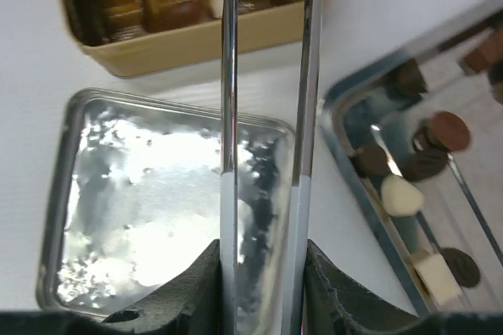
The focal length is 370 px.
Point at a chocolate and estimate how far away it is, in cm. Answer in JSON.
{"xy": [502, 40], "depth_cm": 28.1}
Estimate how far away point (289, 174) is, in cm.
29.3
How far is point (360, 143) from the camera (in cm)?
29.7
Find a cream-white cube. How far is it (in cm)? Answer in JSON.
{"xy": [432, 269], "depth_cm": 28.5}
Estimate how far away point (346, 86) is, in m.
0.29
